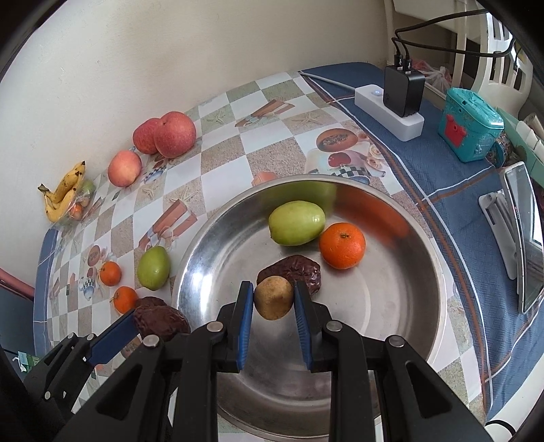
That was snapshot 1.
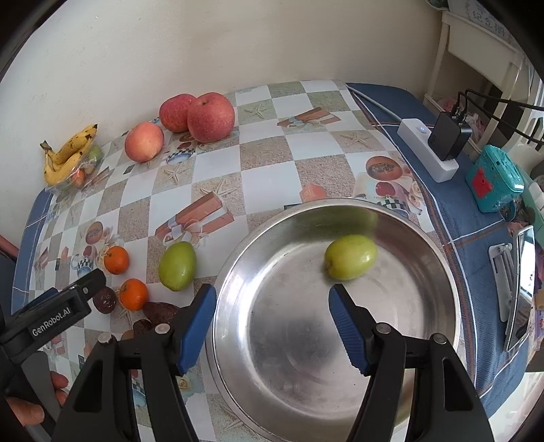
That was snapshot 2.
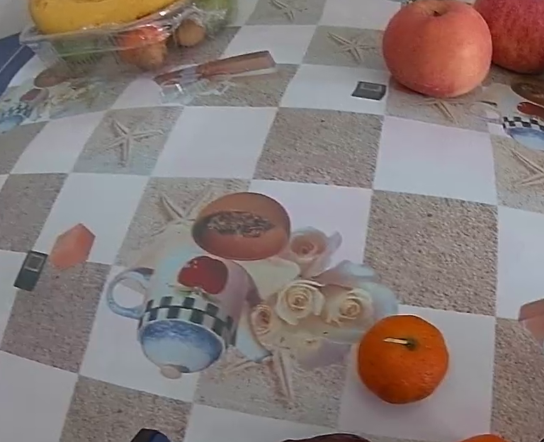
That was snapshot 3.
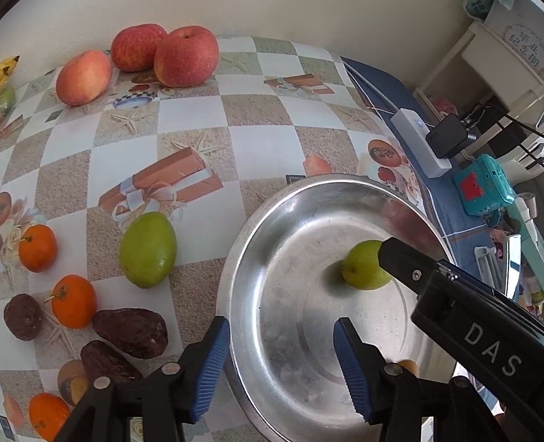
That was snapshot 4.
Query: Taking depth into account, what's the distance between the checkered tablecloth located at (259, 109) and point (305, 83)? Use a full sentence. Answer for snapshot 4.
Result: Between the checkered tablecloth located at (259, 109) and point (305, 83), the distance is 4.6 inches.
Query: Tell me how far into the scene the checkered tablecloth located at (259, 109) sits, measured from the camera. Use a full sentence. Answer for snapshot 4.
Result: Measured from the camera, the checkered tablecloth located at (259, 109) is 9.3 inches away.
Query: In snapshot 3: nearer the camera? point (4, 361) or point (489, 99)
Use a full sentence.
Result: Of point (4, 361) and point (489, 99), the one in front from the camera's view is point (4, 361).
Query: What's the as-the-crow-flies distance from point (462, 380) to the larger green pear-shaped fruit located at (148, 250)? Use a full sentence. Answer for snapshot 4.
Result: The direct distance between point (462, 380) and the larger green pear-shaped fruit located at (148, 250) works out to 6.4 inches.
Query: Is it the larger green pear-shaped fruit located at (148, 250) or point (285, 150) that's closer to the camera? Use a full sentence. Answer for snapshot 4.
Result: Of the larger green pear-shaped fruit located at (148, 250) and point (285, 150), the lower depth value goes to the larger green pear-shaped fruit located at (148, 250).
